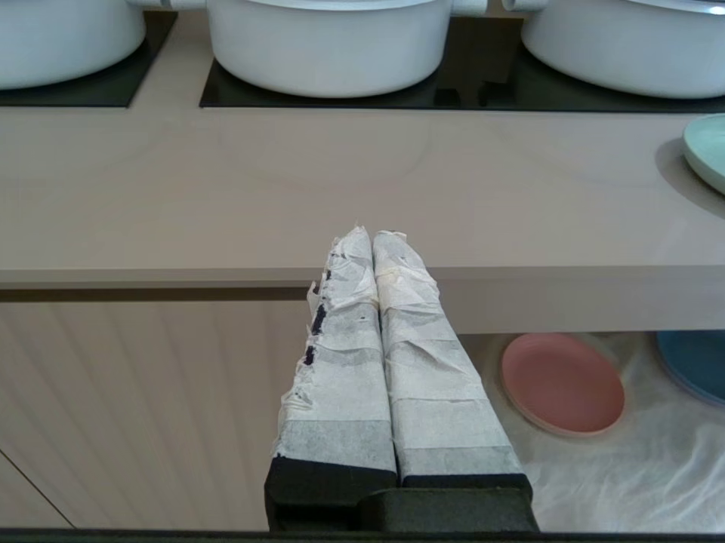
Which one's further back, the spot at pixel 214,437 or the spot at pixel 681,302?
Answer:
The spot at pixel 214,437.
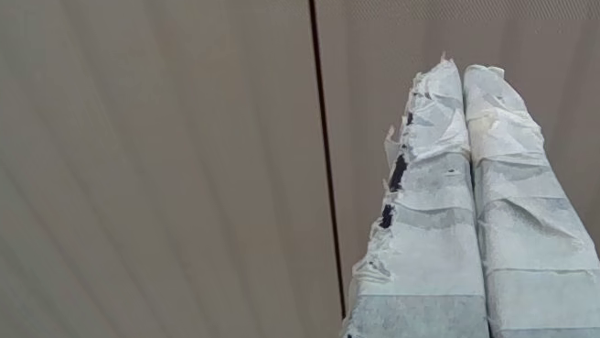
Which one's further back, the spot at pixel 467,38 or the spot at pixel 9,104?
Answer:
The spot at pixel 9,104.
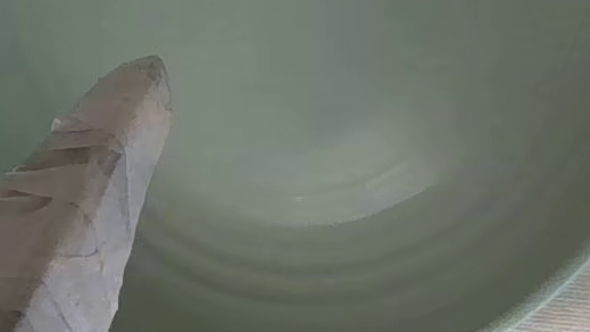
Which one's further back, the spot at pixel 459,272 or the spot at pixel 282,307?
Answer:
The spot at pixel 282,307.
